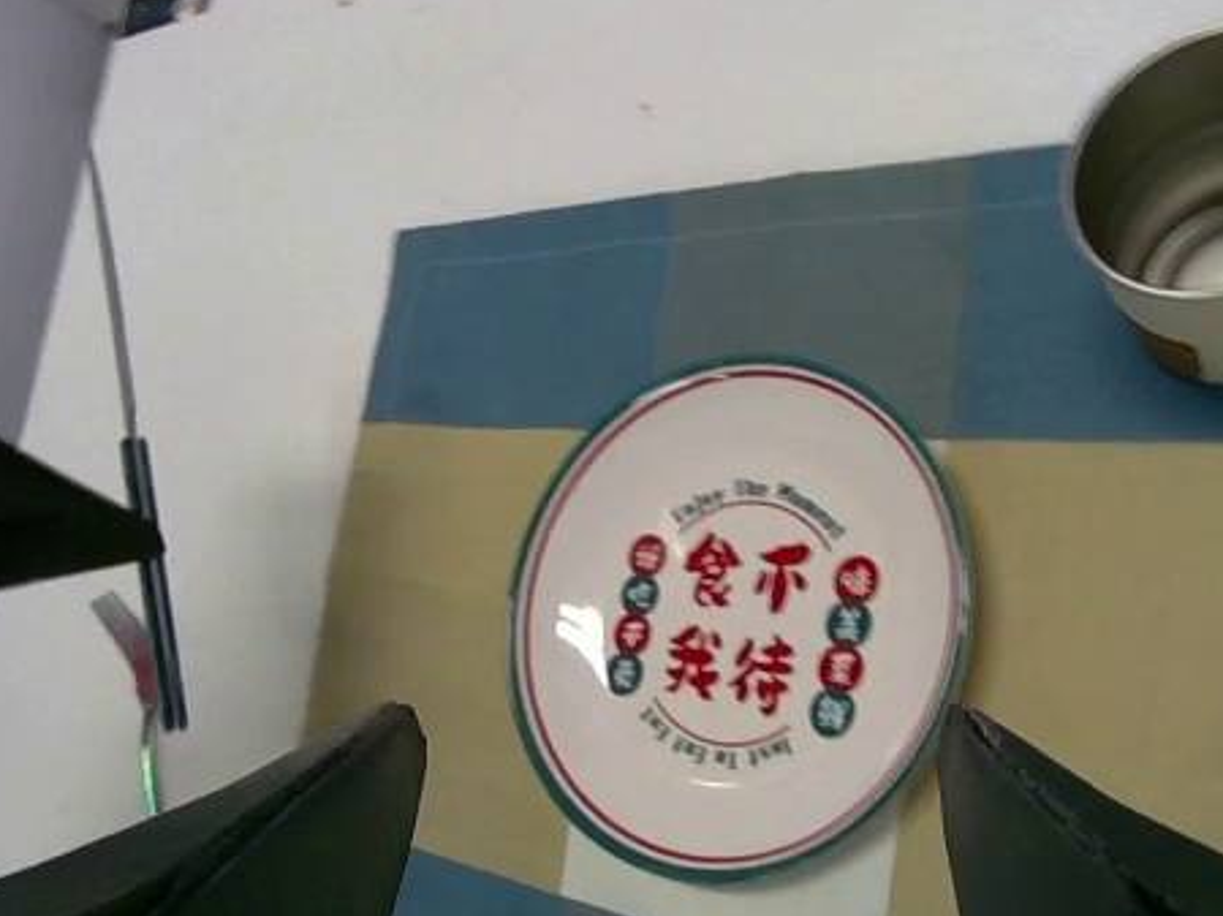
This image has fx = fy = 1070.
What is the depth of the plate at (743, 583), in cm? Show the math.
True span ≈ 19.6 cm
Edge pixels: (740, 362), (740, 876)
Span in the image = 876 - 362 = 514 px
Depth = focal length × true span / span in the image = 1070 × 19.6 / 514 = 40.8 cm
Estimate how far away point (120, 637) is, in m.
0.617
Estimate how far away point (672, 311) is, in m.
0.462
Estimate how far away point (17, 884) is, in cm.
8.5
